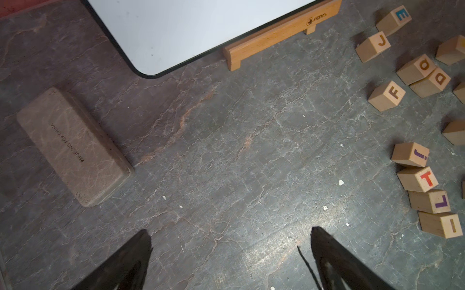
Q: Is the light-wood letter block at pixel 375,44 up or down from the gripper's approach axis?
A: Move the gripper up.
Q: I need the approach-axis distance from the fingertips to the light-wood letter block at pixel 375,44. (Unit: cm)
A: Approx. 25.2 cm.
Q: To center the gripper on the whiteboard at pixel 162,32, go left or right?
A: I'm going with left.
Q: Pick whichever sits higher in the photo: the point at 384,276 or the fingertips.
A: In the photo, the fingertips appear higher than the point at 384,276.
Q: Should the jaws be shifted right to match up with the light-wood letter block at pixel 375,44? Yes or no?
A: yes
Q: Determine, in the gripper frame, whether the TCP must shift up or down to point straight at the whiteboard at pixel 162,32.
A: Shift up.
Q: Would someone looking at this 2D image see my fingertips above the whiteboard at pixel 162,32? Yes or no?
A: No.
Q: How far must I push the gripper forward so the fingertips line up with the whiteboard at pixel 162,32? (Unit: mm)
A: About 160 mm, forward only.
